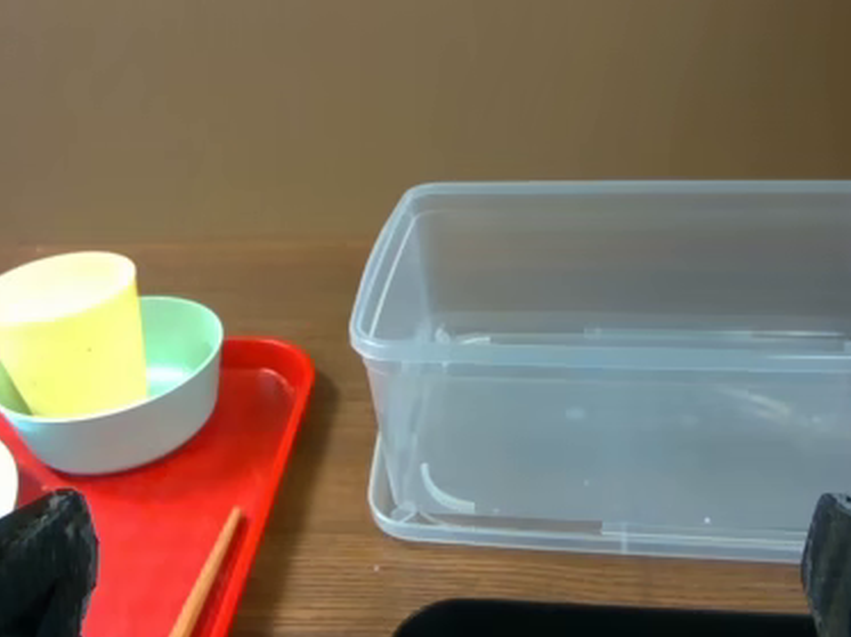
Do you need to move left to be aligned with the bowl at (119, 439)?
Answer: Yes
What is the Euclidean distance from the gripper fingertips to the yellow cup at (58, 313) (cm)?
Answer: 32.4 centimetres
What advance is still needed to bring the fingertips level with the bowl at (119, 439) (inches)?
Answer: 8.5 inches
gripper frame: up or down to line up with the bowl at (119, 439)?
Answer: Down
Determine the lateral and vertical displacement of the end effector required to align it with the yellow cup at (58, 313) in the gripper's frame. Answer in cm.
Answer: 19.2 centimetres left and 10.3 centimetres down
